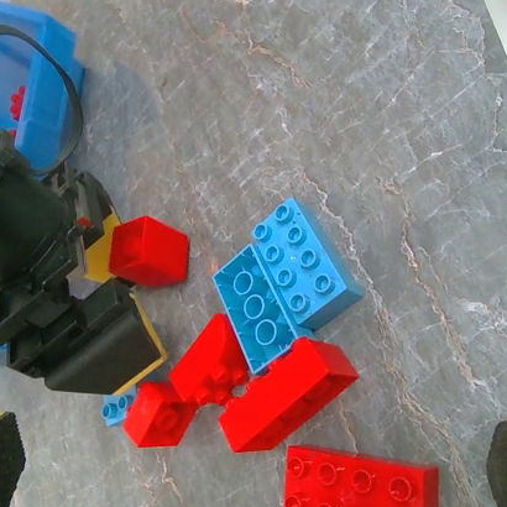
* **fingertips nearer the red lego at pixel (372, 501) or the blue brick at pixel (312, 278):** the red lego
* **axial distance tip to the blue lego at pixel (116, 406):** 6 inches
* **L/R of the blue lego at pixel (116, 406) w.r.t. gripper:** left
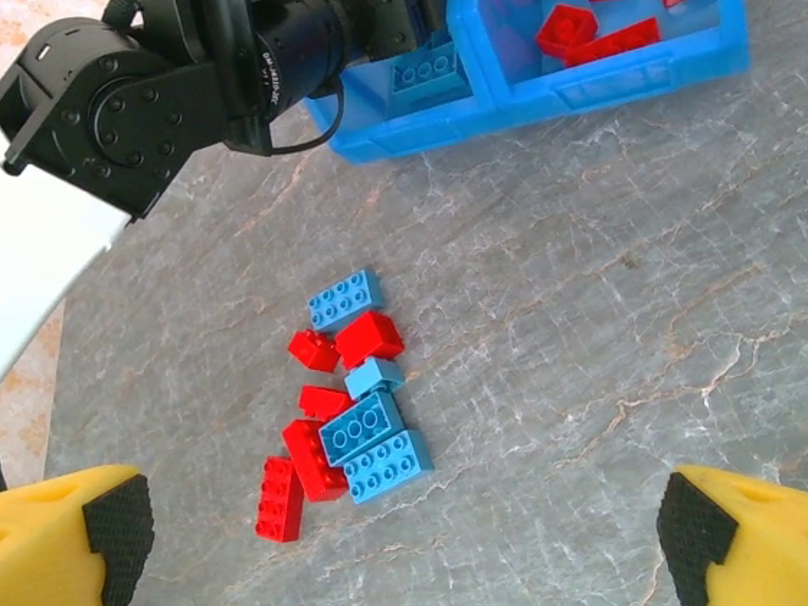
* **fingertips nearer the light blue four-stud lego at pixel (336, 305) or the small blue lego at pixel (398, 459):** the small blue lego
* **axial distance tip to the blue bin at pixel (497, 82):** 13 inches
* **L/R of the blue bin w.r.t. gripper:** right
